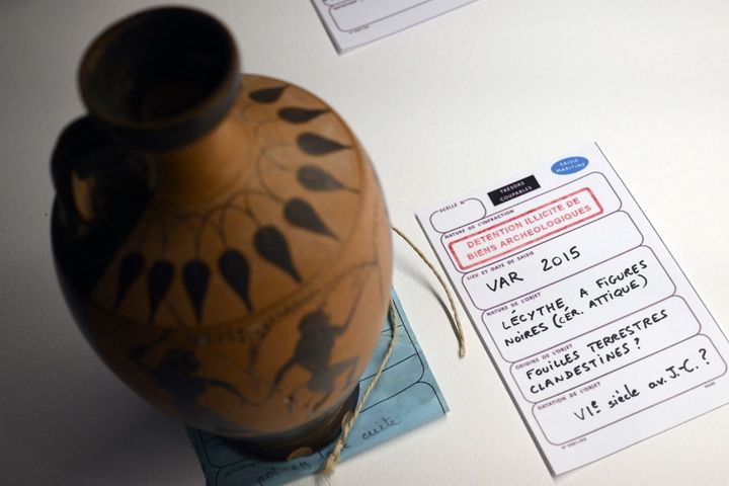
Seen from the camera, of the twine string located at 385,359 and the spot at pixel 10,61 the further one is the spot at pixel 10,61.
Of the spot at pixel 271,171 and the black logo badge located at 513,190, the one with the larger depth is the black logo badge located at 513,190.
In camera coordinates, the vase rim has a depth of 42.1 cm.
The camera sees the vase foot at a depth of 54.3 cm.
